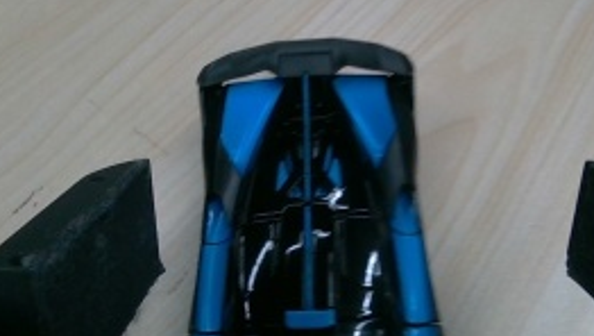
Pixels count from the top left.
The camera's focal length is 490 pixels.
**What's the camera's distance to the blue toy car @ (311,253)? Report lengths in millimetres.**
Roughly 126 millimetres.

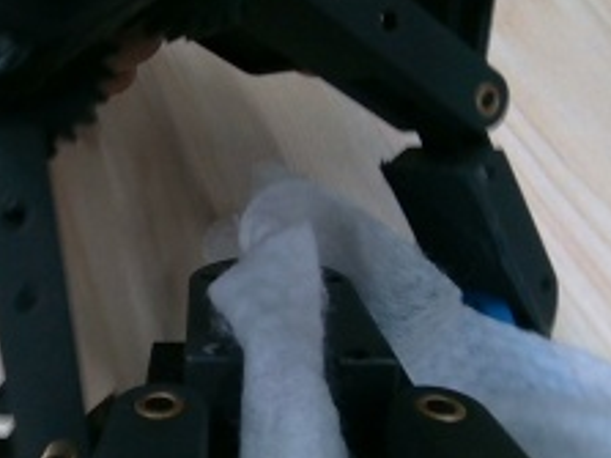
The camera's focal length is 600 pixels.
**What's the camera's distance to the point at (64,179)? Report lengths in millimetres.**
Roughly 148 millimetres.

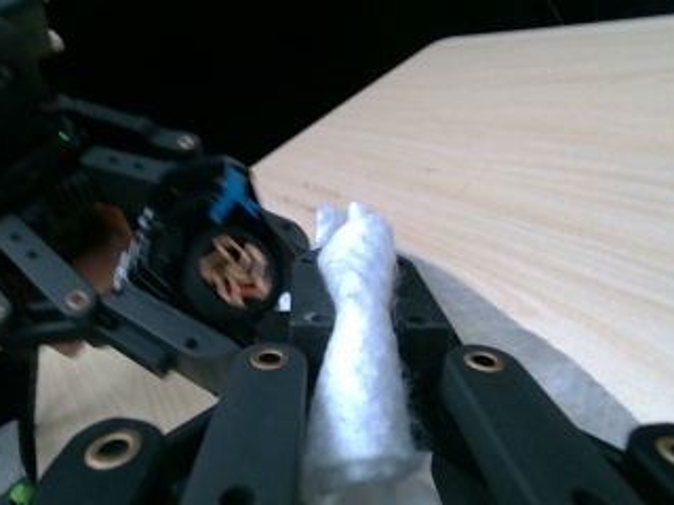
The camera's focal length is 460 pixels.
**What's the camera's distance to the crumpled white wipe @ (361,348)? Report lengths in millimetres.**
Roughly 76 millimetres.

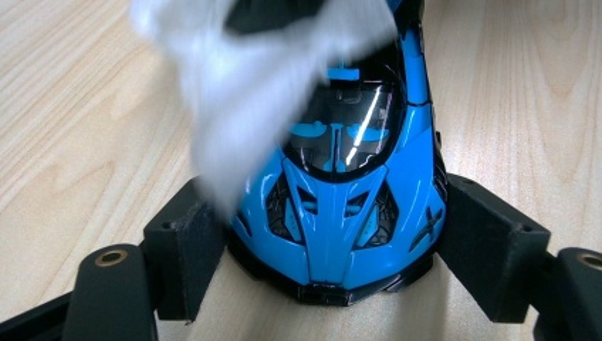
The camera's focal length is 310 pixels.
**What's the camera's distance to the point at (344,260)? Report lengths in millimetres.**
Roughly 77 millimetres.

